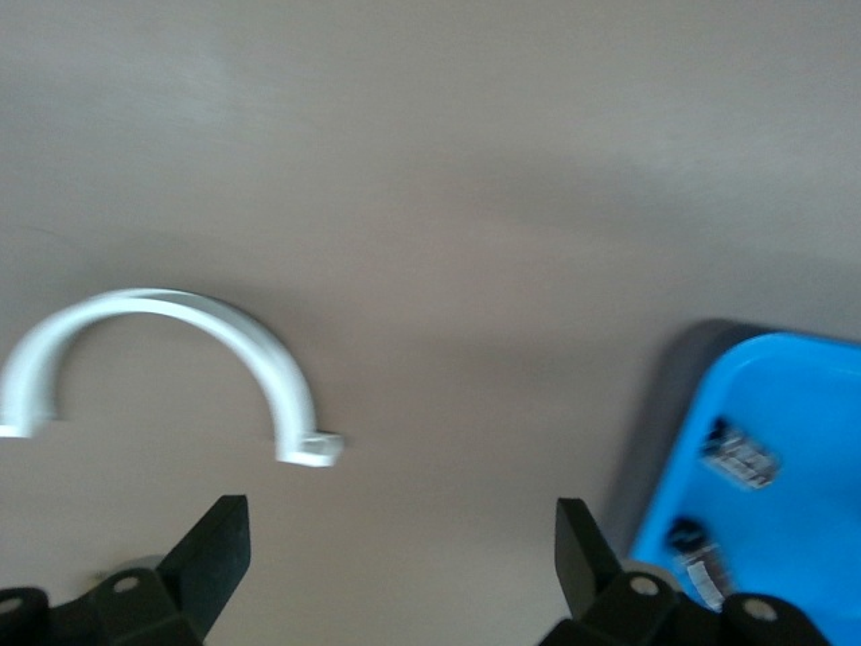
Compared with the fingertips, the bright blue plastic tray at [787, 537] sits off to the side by 26.3 cm right.
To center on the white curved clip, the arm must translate left.
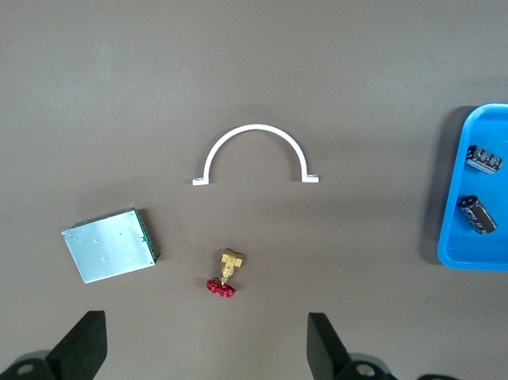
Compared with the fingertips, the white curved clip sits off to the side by 13.4 cm right.
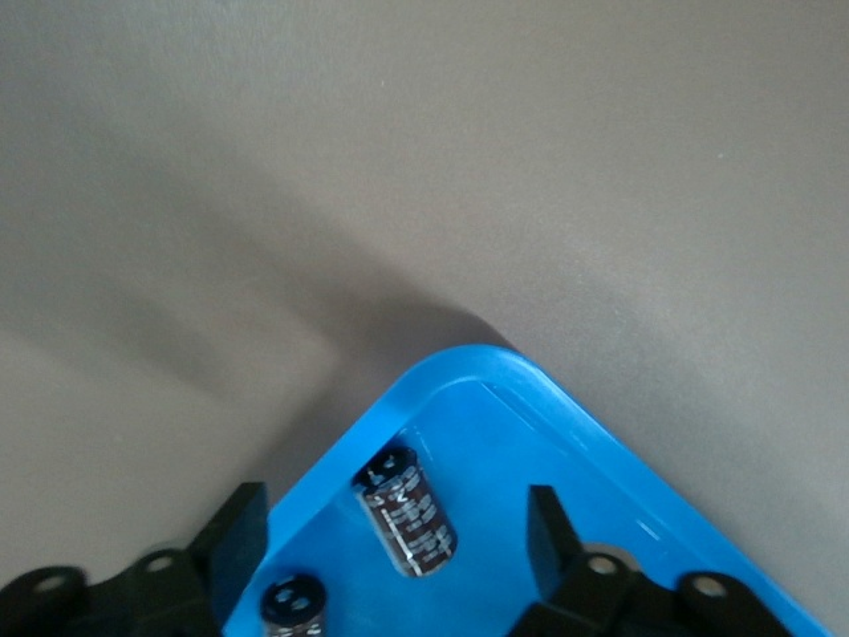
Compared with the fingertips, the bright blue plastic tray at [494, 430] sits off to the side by 3.9 cm right.
